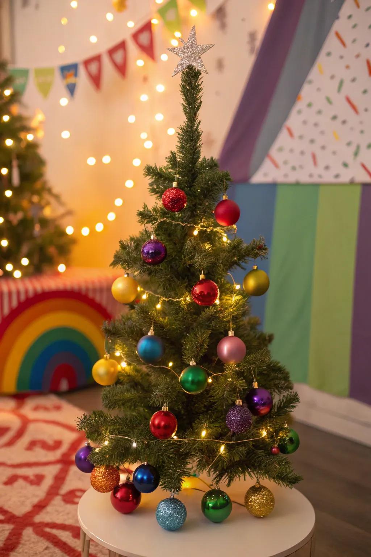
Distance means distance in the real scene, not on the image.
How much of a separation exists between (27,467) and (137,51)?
2416 millimetres

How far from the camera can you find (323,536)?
163cm

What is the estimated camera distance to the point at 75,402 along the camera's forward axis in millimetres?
2754

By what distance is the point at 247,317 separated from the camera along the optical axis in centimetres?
171

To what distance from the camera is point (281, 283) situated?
2.58m

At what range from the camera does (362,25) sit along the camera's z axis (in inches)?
85.7

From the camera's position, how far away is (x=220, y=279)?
1313mm

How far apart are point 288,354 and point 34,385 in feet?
4.35

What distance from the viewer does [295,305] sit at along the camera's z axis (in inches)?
100

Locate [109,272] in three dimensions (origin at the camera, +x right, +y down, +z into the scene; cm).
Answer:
(-48, -4, 333)

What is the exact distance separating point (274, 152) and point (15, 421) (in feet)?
5.81

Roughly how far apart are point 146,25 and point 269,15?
2.57 ft

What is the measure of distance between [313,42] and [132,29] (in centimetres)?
128

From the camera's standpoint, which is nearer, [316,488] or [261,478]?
[261,478]

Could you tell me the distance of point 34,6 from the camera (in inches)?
145

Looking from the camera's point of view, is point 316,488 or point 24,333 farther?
point 24,333

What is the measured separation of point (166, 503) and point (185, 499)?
0.17m

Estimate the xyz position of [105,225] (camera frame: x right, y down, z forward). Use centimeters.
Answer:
(-55, -36, 360)

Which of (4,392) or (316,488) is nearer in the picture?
(316,488)

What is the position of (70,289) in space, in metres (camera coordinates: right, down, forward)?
(-0.62, 0.06, 2.86)

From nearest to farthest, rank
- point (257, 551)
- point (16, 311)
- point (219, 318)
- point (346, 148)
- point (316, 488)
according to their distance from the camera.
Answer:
point (257, 551) → point (219, 318) → point (316, 488) → point (346, 148) → point (16, 311)

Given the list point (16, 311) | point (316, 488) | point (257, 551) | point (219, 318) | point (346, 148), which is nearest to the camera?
point (257, 551)

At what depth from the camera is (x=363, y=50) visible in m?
2.18
